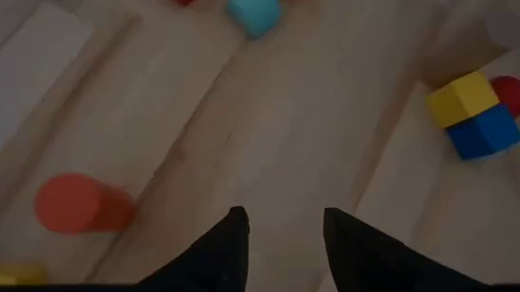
**To grasp the red cylinder @ (76, 204), what opening width is needed?**
~2.7 cm.

**From this vantage point, how far off is the red cylinder @ (76, 204)?**
~14.3 cm.

